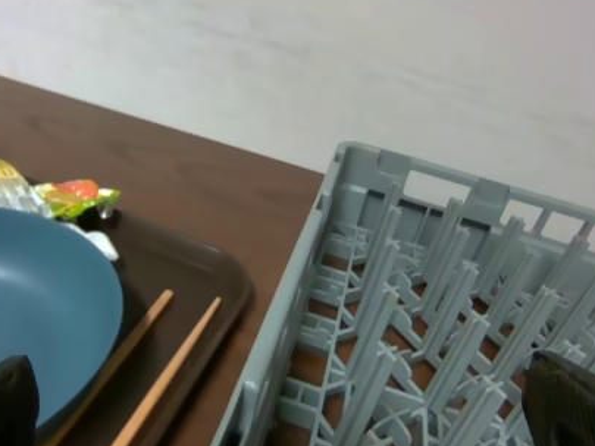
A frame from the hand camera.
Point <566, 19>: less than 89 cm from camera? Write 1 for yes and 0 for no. 1
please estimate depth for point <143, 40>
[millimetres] Roughly 606 mm from the viewpoint.
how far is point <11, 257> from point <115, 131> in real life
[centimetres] Roughly 32 cm.
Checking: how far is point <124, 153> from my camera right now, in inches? Roughly 22 in.
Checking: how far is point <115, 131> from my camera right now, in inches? It's about 24 in away.
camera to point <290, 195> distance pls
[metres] Depth: 0.56 m.
